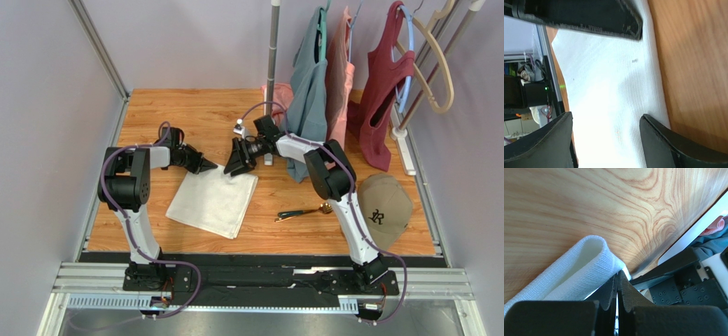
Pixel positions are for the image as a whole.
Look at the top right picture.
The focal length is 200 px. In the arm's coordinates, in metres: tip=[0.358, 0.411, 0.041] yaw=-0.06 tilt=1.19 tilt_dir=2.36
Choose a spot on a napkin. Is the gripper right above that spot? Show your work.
Napkin: pixel (612, 99)
Going straight down, the gripper lands at: (635, 110)
Gap right in the image: about -0.040 m
Gap up in the image: about 0.002 m
Image right, in the arm's axes = (cos(yaw), sin(yaw)) = (cos(-0.06), sin(-0.06)) = (0.998, -0.060)
Image up, in the arm's axes = (-sin(yaw), cos(yaw)) = (0.060, 0.998)
Move = gap right * image right + gap up * image up = -0.040 * (0.998, -0.060) + 0.002 * (0.060, 0.998) = (-0.040, 0.004) m
Target = tip + move = (0.358, 0.411) + (-0.040, 0.004) = (0.318, 0.415) m
Length of the move = sqrt((-0.040)^2 + 0.004^2) = 0.040 m
Lined up (within 0.02 m)? 0.040 >= 0.02, so no
